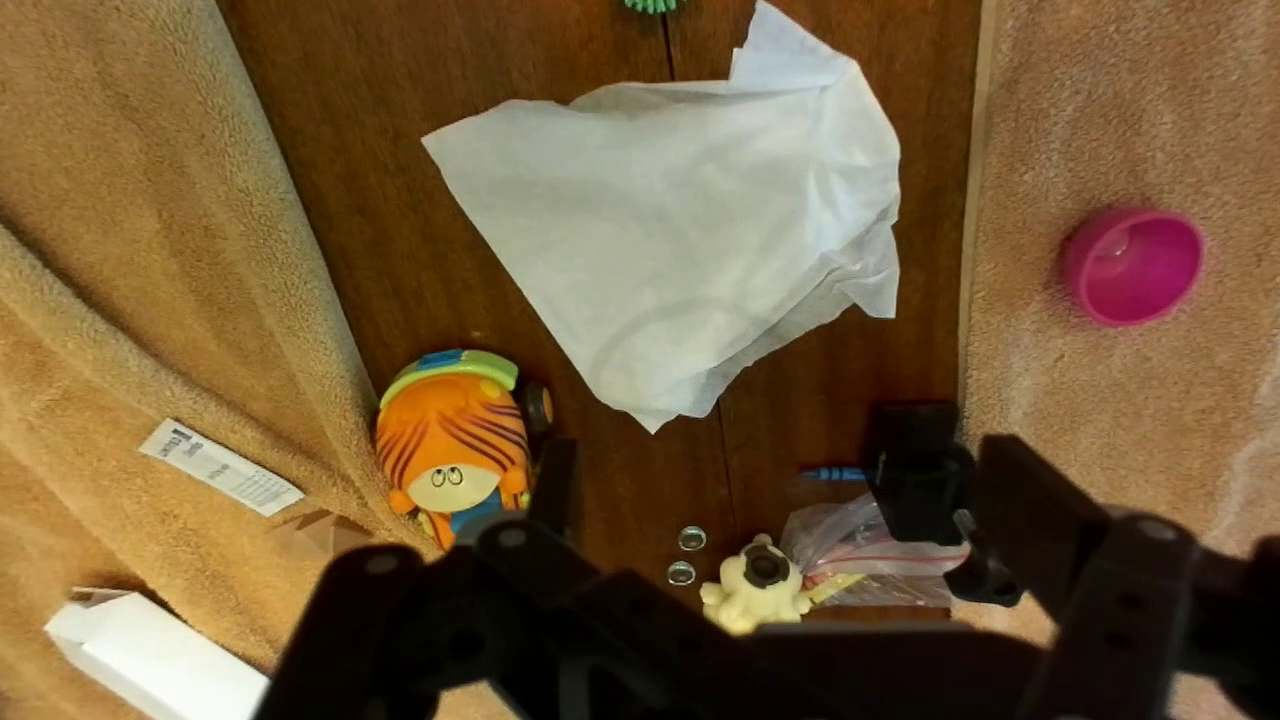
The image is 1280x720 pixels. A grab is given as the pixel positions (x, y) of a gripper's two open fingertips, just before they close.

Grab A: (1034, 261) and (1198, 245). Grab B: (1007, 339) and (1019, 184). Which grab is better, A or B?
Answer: A

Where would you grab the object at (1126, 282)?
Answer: [[1059, 319], [1175, 185]]

